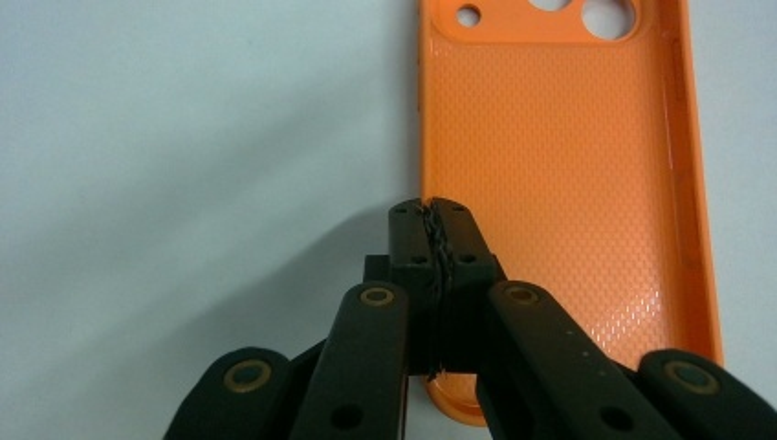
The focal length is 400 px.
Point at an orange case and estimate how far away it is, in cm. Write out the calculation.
Location: (559, 125)
Opposite edges: (422, 187), (702, 175)
Apparent span = sqrt((702 - 422)^2 + (187 - 175)^2) = 280 px
Actual span: about 6.9 cm
Distance from the camera = focal length * actual span / apparent span = 400 * 6.9 / 280 = 9.9 cm
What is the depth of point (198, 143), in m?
0.12
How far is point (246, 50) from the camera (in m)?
0.12
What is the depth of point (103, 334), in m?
0.11
